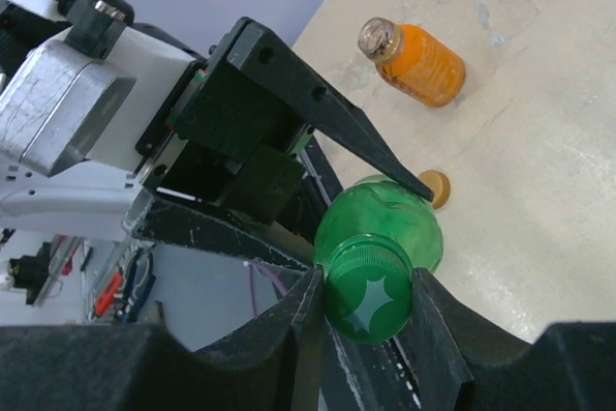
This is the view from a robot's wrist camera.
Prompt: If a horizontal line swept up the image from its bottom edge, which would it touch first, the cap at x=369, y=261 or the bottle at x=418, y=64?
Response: the cap

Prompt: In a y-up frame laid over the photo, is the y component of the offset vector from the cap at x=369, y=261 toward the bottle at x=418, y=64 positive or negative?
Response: positive

